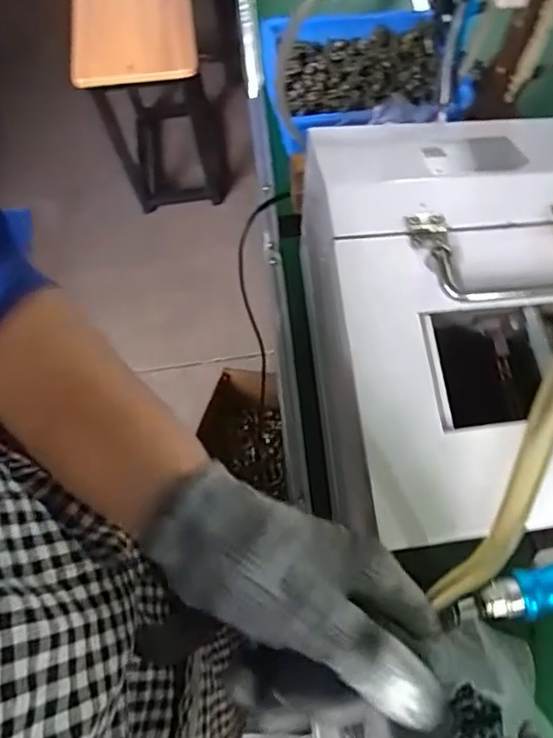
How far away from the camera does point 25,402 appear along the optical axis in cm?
29.3

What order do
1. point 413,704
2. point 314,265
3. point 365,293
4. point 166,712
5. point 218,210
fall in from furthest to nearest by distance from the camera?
point 218,210 → point 314,265 → point 166,712 → point 365,293 → point 413,704

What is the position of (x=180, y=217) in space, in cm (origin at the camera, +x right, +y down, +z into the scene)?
(-24.6, -41.1, 151.3)

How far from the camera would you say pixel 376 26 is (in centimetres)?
68.5

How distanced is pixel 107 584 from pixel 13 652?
0.211 feet

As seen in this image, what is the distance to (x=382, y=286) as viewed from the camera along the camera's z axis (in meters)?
0.363

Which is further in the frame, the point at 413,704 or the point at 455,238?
the point at 455,238

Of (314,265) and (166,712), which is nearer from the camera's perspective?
(166,712)

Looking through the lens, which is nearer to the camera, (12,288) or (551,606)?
(12,288)

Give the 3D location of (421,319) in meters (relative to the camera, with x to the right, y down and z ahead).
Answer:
(0.092, -0.034, 0.356)

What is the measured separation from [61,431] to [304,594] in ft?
0.448

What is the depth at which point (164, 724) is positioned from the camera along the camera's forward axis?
0.401m

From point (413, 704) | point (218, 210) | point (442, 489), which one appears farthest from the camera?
point (218, 210)

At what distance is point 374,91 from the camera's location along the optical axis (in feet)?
2.133

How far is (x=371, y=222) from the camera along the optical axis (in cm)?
37.0

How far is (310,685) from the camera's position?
0.252m

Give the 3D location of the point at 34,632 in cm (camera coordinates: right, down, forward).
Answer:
(-8.0, 8.6, 22.7)

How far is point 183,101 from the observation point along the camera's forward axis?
1596 millimetres

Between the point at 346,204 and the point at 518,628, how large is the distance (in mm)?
434

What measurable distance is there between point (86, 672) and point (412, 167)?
1.114 feet

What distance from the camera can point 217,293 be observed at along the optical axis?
1556 mm

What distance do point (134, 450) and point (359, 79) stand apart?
0.566 meters

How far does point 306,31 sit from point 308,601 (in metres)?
0.680
